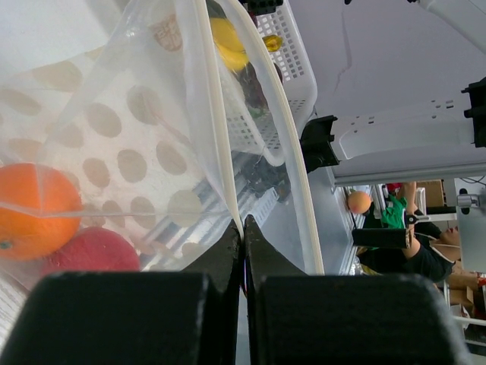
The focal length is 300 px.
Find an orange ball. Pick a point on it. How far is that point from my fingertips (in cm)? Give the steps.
Where the fingertips would meet: pixel (240, 214), depth ≈ 14.9 cm
Orange ball: pixel (358, 199), depth ≈ 99.0 cm
Ahead = object depth - fingertip depth = 99.0 - 14.9 = 84.1 cm
Right of the fingertips ≈ 38.6 cm
Down from the fingertips ≈ 5.1 cm
Total distance = √(ahead² + right² + down²) = √(84.1² + 38.6² + 5.1²) = 92.7 cm
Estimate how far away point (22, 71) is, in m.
0.270
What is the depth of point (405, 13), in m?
0.624
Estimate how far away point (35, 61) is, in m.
0.281
